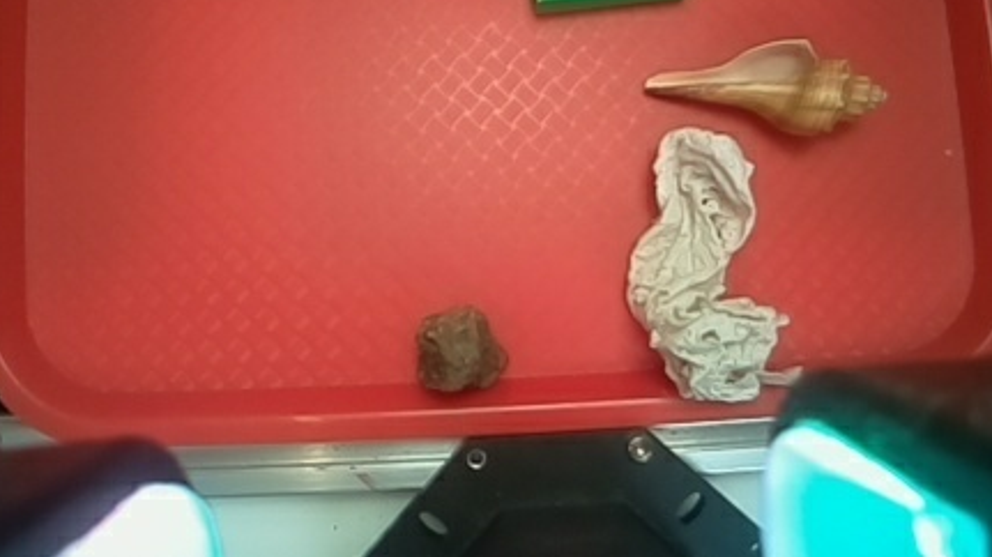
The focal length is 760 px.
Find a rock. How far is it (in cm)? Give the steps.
Position in the image: (459, 346)
Edges: (462, 307), (462, 390)
Size in the image = 390 - 307 = 83 px
Physical size: about 2.9 cm
Distance from the camera = focal length * physical size / size in the image = 760 * 2.9 / 83 = 26.6 cm
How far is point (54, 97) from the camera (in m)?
0.302
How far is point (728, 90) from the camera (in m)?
0.292
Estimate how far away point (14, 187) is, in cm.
29.5
